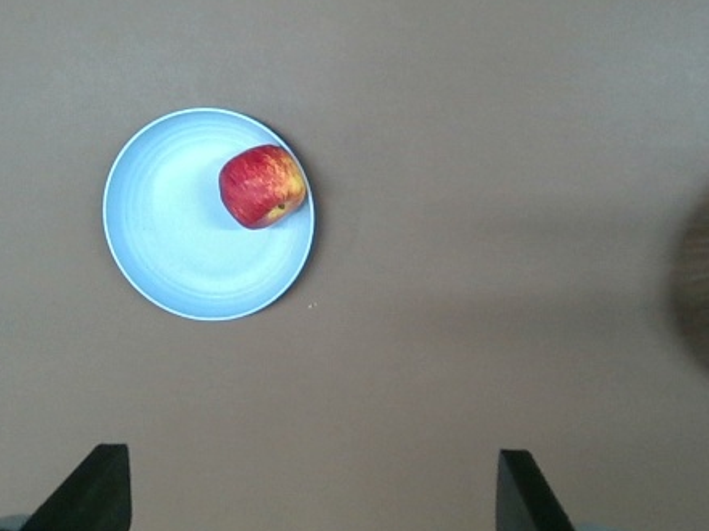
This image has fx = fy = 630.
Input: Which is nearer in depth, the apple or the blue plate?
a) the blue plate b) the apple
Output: b) the apple
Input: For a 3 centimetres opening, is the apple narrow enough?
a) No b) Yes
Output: a) No
